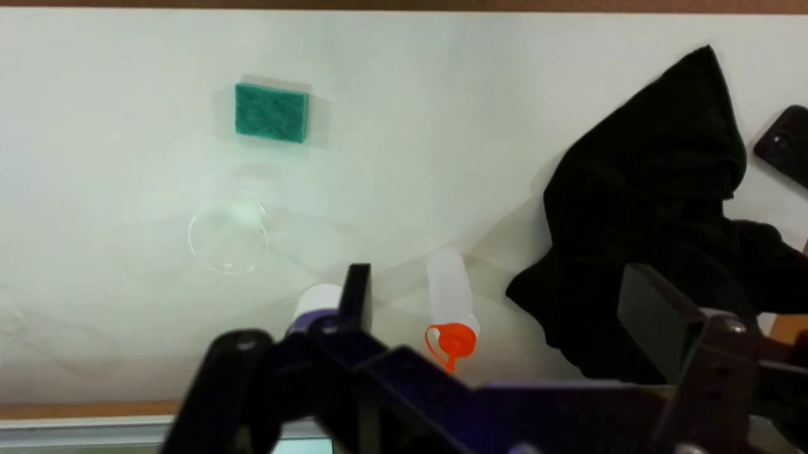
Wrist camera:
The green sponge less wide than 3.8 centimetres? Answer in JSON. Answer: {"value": false}
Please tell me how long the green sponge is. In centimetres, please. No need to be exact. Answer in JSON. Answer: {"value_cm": 9}
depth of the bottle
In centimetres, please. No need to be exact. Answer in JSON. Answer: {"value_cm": 57}
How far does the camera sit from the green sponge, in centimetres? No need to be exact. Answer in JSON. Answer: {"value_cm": 56}
